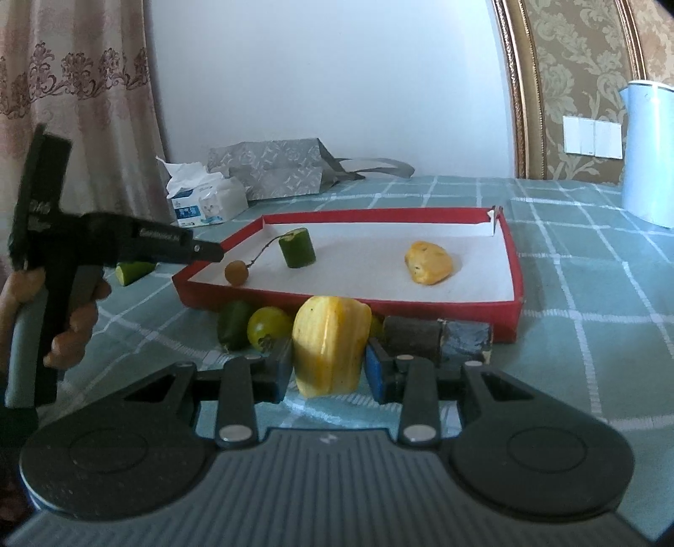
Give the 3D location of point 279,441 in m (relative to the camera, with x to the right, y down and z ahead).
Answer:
(-0.009, 0.034, 0.054)

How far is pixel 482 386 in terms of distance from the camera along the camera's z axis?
0.232 feet

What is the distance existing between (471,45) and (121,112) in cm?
119.5

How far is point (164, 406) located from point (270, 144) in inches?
25.47

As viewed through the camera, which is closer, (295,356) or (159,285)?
(295,356)

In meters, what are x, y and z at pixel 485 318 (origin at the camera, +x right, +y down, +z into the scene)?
(0.103, 0.034, 0.185)

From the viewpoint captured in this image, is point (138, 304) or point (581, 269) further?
point (138, 304)

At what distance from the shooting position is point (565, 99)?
49.1cm

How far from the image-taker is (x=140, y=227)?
178 mm

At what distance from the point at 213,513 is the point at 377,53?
932 millimetres

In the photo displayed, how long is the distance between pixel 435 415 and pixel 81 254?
0.716 ft

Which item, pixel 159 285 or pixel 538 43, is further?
pixel 538 43

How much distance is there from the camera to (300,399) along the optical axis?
7.15 inches

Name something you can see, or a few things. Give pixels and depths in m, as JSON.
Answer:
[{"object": "round yellow-green fruit", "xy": [268, 326], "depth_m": 0.216}, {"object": "green checked tablecloth", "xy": [590, 336], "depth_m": 0.168}, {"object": "upright cut green cucumber stub", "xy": [298, 248], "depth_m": 0.335}, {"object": "thin stem", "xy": [263, 249], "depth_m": 0.412}, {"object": "larger yellow jackfruit-like pod", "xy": [331, 344], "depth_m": 0.121}]

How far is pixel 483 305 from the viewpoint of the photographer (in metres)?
0.182

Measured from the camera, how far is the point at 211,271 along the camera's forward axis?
0.353 m

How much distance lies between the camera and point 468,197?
480 millimetres

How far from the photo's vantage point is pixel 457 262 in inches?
11.70
